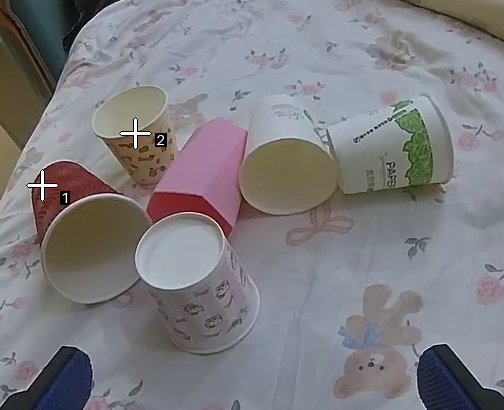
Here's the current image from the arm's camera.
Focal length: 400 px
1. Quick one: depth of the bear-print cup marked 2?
303mm
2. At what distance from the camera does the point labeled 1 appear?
293mm
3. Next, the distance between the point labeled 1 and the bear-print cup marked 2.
88mm
